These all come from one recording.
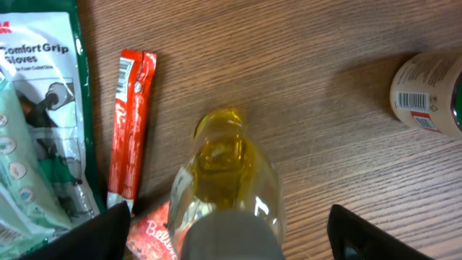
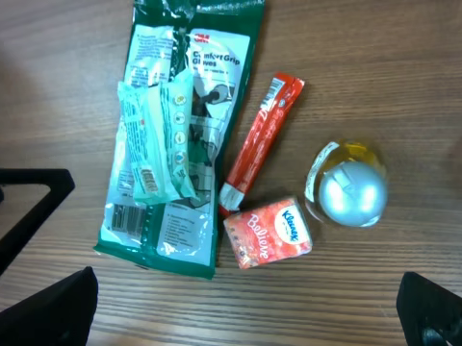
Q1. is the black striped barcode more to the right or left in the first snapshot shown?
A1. Right

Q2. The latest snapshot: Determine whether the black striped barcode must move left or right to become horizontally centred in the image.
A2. Right

